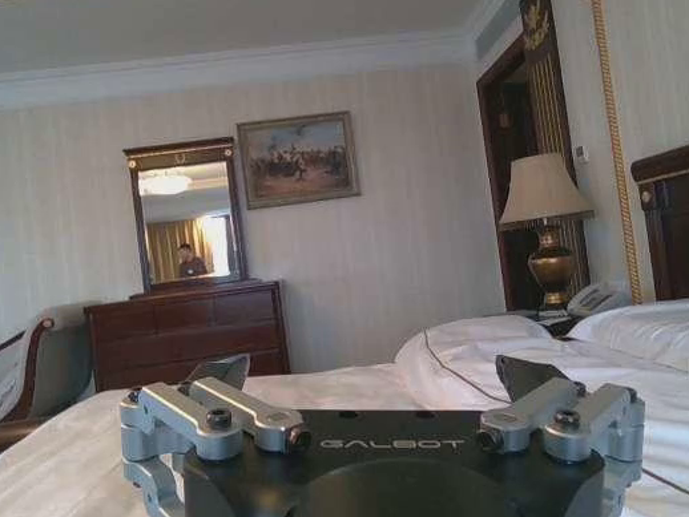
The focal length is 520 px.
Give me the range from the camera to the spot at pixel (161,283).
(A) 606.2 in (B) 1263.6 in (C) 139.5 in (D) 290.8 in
(C)
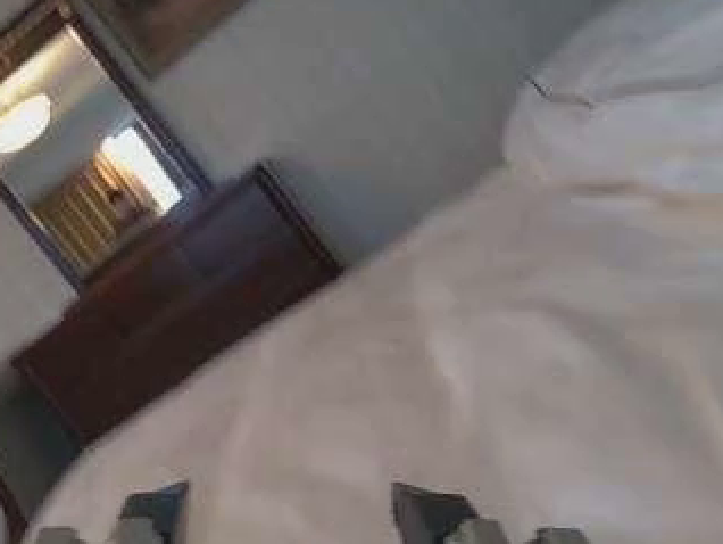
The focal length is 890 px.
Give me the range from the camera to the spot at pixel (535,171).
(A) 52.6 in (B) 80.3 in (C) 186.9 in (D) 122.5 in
(A)
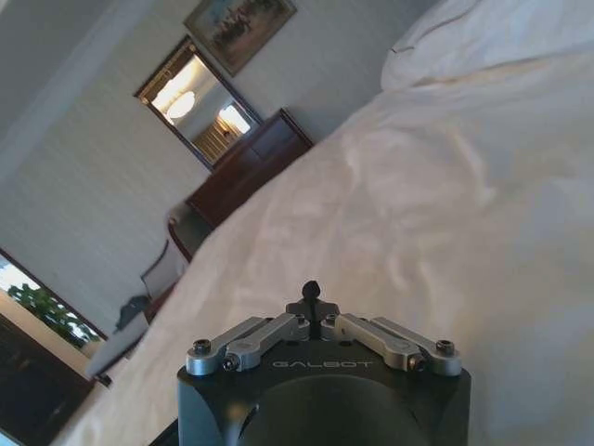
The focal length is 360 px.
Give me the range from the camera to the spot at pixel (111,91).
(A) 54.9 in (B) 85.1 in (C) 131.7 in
(C)
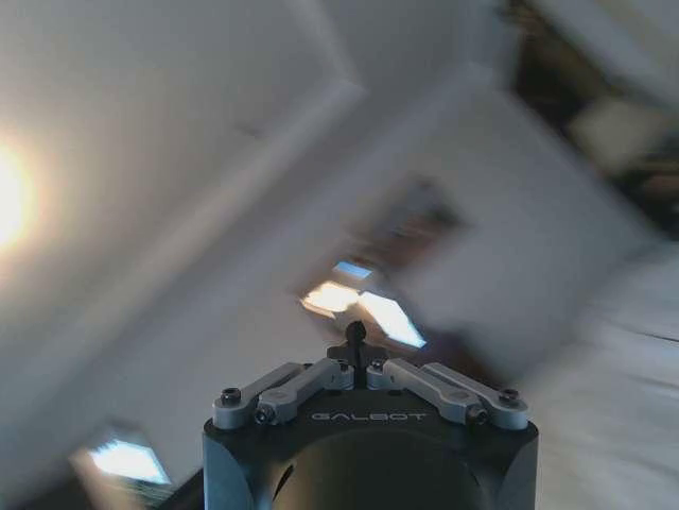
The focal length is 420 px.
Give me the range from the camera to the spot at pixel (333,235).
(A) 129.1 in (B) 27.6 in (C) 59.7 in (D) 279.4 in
(A)
